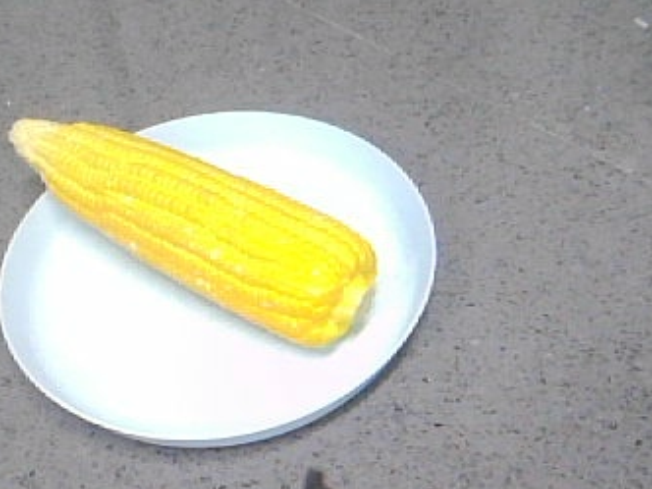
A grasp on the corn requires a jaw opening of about 0.05 m.
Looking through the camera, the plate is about 0.40 m away.
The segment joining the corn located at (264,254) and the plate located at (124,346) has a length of 0.08 m.
